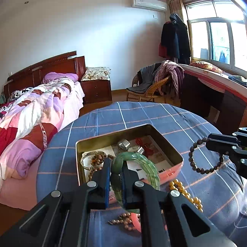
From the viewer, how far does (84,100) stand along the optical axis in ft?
6.876

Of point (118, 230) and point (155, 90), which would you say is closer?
point (118, 230)

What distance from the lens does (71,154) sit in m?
0.279

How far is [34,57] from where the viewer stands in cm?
161.8

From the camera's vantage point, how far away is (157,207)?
0.173ft

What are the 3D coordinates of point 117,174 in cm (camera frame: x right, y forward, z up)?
(-0.5, 9.8, -4.6)

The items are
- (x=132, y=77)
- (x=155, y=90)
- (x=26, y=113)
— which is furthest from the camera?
(x=132, y=77)

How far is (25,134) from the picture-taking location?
0.472m

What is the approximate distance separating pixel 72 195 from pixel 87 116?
387 mm

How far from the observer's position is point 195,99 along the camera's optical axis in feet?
4.492

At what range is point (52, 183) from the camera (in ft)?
0.640

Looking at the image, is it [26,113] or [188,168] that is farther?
[26,113]

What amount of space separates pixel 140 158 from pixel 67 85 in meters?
1.535

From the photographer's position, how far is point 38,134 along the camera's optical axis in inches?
18.21

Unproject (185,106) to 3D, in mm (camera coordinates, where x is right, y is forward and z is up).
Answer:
(945, 1602, 264)

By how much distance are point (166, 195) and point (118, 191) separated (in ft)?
0.151

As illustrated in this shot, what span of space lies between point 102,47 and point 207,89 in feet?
6.496
